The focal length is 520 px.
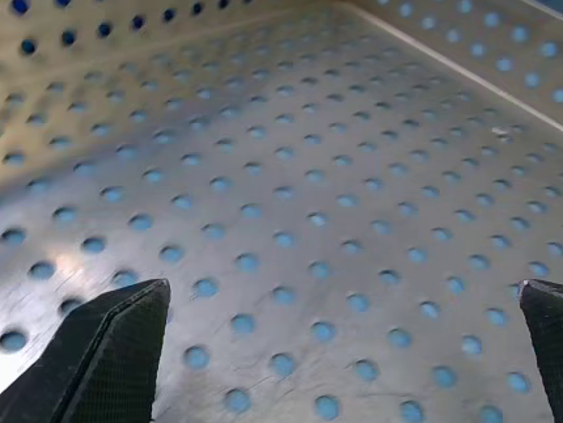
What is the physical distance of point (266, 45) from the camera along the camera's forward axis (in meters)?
0.241

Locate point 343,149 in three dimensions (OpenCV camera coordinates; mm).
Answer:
(23, -23, 197)

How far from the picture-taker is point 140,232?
15.0 cm

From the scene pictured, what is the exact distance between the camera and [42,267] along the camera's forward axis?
135 millimetres

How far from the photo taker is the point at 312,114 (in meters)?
0.210

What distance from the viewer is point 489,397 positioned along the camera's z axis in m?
0.132

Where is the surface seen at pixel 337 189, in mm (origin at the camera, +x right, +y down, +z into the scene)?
(19, -7, 180)

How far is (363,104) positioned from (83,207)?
0.407ft

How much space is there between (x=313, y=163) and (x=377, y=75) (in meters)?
0.077

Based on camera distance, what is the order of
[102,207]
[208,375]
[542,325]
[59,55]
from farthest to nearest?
1. [59,55]
2. [102,207]
3. [208,375]
4. [542,325]

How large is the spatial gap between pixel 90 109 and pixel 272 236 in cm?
8.2

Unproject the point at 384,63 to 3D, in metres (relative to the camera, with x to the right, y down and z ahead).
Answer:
(0.049, -0.070, 0.250)

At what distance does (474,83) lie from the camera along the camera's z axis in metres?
0.254

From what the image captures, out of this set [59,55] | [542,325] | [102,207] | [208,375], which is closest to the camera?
[542,325]

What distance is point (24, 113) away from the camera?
0.177m

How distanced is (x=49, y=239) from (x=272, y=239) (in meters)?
0.064

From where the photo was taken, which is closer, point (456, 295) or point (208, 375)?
point (208, 375)

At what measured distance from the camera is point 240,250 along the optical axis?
0.152 m

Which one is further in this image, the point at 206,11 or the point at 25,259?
the point at 206,11

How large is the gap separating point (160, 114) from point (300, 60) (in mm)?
77

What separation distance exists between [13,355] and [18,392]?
0.064 metres

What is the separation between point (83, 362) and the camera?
6.5 centimetres
